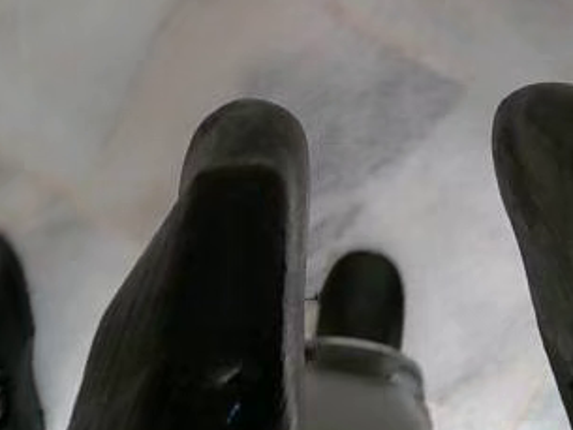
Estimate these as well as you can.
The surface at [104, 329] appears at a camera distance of 7.6 centimeters.
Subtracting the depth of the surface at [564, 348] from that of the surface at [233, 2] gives 58.0 centimeters.
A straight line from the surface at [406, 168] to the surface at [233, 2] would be 20.9 centimeters long.
